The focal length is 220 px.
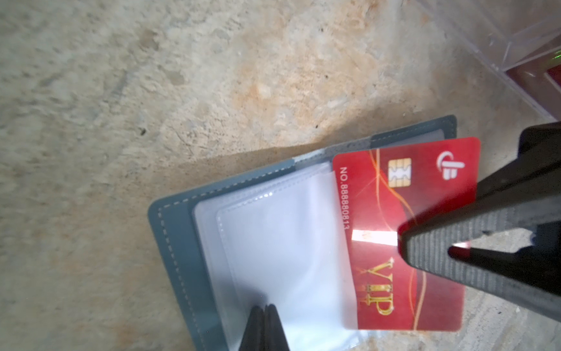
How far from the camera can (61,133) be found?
0.066 meters

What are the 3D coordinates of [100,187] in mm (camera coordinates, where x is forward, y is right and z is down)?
(71, -64, 4)

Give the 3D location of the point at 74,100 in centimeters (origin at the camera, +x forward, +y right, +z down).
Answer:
(6.7, -6.7, -2.3)

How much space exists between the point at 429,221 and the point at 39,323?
6.02 inches

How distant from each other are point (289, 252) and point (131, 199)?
0.068 metres

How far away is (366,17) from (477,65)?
8.8 centimetres

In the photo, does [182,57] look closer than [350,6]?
Yes

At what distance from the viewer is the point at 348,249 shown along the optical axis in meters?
0.104

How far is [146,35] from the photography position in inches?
2.94

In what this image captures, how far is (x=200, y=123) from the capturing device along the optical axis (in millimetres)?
83

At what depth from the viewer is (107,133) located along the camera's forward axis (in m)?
0.071

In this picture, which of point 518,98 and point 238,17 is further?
point 518,98

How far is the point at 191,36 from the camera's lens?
8.1cm

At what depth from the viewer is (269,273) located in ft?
0.309

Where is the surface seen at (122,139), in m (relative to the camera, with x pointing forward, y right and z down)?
(0.073, -0.056, -0.012)

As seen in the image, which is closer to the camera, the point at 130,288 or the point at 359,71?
the point at 130,288

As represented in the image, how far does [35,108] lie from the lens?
63 mm

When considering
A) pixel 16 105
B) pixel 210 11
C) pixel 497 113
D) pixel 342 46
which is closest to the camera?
pixel 16 105

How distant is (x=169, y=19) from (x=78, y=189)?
0.064 meters

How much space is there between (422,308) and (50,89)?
0.550 feet

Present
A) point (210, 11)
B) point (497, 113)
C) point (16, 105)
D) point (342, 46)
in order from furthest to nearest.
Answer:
point (497, 113), point (342, 46), point (210, 11), point (16, 105)

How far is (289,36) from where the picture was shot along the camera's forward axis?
97 millimetres

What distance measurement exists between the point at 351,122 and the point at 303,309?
3.50 inches
